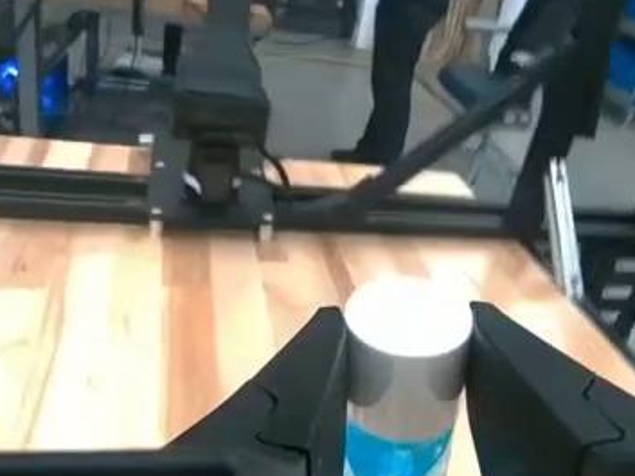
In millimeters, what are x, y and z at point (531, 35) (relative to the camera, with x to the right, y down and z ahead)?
(987, -936, 2600)

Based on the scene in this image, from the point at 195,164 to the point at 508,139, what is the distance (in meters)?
2.316

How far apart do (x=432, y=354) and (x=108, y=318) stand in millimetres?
410

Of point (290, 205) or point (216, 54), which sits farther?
point (290, 205)

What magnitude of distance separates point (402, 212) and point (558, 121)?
0.651 feet

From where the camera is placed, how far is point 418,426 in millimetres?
98

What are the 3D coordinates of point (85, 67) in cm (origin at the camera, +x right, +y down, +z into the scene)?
(-101.9, -75.5, 261.6)

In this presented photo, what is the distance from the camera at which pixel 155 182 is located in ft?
2.003

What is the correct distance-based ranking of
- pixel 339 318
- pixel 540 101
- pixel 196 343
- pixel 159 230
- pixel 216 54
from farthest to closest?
pixel 540 101, pixel 159 230, pixel 216 54, pixel 196 343, pixel 339 318

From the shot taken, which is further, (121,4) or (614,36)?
(121,4)

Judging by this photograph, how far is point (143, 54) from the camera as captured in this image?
9.891 feet

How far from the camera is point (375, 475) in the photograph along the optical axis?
105 millimetres

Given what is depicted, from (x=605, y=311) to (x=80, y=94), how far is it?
2390 millimetres

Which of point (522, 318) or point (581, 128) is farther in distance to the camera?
point (581, 128)

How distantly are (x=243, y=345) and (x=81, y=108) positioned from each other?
7.426 ft

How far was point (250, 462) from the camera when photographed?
0.041m

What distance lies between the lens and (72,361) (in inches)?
16.34

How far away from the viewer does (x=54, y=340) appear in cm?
43.1

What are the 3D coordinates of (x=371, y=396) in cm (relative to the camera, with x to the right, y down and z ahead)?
(0.9, 2.6, 9.7)

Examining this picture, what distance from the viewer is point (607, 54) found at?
575mm

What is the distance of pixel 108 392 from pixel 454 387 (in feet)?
1.147

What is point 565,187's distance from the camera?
63.6 centimetres

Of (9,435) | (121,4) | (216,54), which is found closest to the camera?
(9,435)
